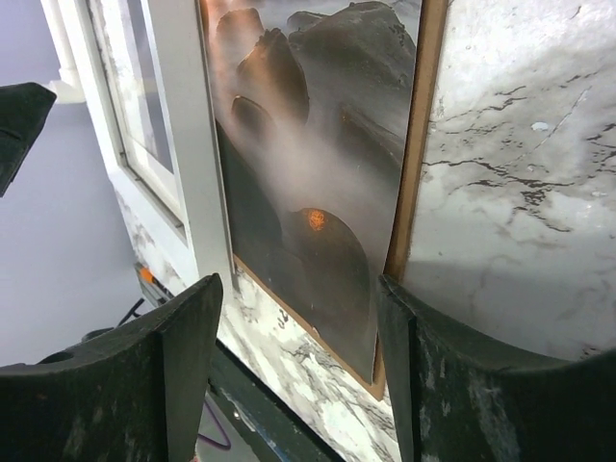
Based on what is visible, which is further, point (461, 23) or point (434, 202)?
point (434, 202)

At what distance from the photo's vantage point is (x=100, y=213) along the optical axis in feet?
2.417

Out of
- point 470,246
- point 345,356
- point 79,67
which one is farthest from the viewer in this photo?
point 79,67

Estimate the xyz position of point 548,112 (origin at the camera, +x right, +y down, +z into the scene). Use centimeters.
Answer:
(5.6, -2.9, 8.8)

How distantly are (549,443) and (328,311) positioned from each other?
0.154m

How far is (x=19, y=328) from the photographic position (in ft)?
2.273

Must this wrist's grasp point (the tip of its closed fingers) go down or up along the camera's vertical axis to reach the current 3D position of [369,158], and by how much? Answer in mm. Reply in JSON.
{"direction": "up", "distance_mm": 47}

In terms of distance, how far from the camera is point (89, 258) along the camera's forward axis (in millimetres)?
741

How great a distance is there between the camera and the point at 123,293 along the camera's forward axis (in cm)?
79.1

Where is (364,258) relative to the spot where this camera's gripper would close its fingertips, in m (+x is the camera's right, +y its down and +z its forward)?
(0.028, -0.009, 0.009)

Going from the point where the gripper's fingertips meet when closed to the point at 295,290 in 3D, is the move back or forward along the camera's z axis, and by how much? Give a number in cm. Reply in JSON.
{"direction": "forward", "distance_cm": 7.2}

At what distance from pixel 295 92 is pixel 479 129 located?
0.275ft

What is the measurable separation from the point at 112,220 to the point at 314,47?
2.397ft

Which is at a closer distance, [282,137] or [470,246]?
[470,246]

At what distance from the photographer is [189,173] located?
231mm

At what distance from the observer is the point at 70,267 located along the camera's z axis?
72.4 cm

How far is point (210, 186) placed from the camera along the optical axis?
24.3 centimetres

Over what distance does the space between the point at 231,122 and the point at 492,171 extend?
15.3 centimetres

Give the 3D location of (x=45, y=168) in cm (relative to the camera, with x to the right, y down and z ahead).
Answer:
(-47.8, -11.7, 67.2)

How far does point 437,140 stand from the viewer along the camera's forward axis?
11.4 centimetres

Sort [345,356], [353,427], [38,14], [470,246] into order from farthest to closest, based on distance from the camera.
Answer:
[38,14] > [353,427] > [345,356] > [470,246]

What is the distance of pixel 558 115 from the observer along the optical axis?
0.283ft

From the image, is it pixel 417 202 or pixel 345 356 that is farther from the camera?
pixel 345 356

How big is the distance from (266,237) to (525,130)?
15.9 cm

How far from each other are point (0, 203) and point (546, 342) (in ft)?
2.662

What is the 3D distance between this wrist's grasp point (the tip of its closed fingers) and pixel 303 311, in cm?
7.5

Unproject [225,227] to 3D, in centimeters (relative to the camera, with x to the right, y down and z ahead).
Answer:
(-6.0, -0.4, 26.6)
